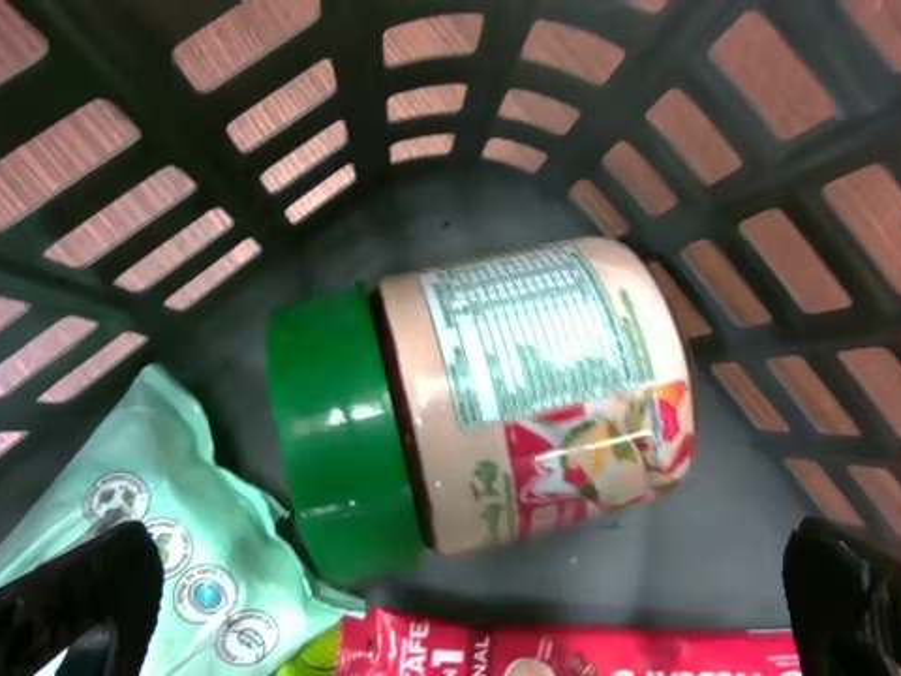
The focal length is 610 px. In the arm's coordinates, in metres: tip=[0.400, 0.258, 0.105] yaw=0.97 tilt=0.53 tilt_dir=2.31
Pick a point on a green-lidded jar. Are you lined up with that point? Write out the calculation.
Green-lidded jar: pixel (494, 423)
Going straight down, the gripper lands at: (457, 523)
Gap right in the image ≈ 0.006 m
Gap up in the image ≈ 0.019 m
Image right, in the arm's axes = (cos(yaw), sin(yaw)) = (cos(0.97), sin(0.97)) = (0.565, 0.825)
Image up, in the arm's axes = (-sin(yaw), cos(yaw)) = (-0.825, 0.565)
Move = gap right · image right + gap up · image up = 0.006 · (0.565, 0.825) + 0.019 · (-0.825, 0.565) = (-0.012, 0.016) m
Goal = tip + move = (0.400, 0.258) + (-0.012, 0.016) = (0.388, 0.274) m
Length of the move = √((-0.012)² + 0.016²) = 0.02000 m
Lined up (within 0.02 m)? 0.02000 ≥ 0.02, so no
